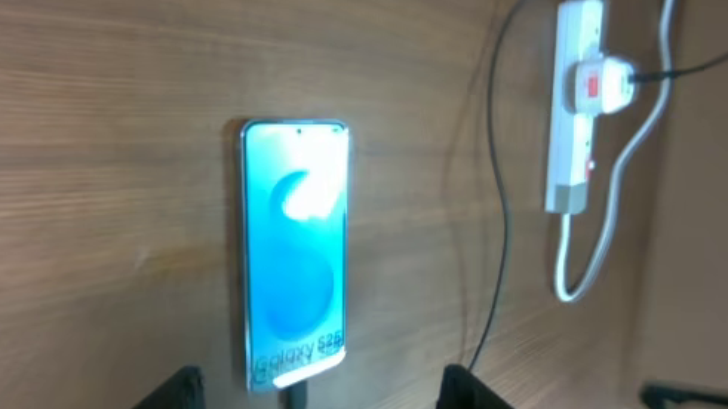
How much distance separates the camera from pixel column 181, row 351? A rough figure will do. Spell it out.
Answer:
Twenty-two centimetres
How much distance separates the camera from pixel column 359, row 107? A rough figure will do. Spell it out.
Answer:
Twenty-nine centimetres
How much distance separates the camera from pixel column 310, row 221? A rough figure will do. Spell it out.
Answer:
Twenty-six centimetres
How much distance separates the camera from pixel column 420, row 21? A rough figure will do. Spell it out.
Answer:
Thirty-two centimetres
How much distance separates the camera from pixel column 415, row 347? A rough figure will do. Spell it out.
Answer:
Thirty-seven centimetres
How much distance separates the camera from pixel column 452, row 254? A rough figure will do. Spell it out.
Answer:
Thirty-nine centimetres
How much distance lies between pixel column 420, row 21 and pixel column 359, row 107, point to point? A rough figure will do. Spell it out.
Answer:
Eight centimetres
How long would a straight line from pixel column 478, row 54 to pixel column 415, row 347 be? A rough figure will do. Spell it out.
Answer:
Twenty-three centimetres
